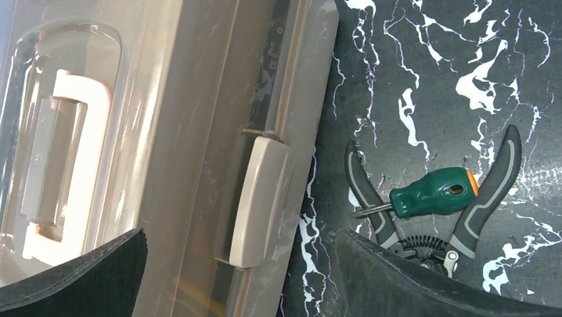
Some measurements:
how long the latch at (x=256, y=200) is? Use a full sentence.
The true length of the latch at (x=256, y=200), not its pixel size, is 8.7 centimeters.

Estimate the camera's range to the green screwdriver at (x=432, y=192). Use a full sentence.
The green screwdriver at (x=432, y=192) lies at roughly 25.7 centimeters from the camera.

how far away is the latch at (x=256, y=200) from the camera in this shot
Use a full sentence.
From where the picture was taken, the latch at (x=256, y=200) is about 22.3 centimeters away.

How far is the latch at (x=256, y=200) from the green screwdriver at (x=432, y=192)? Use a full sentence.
In the real scene, the latch at (x=256, y=200) and the green screwdriver at (x=432, y=192) are separated by 14.0 centimeters, point to point.

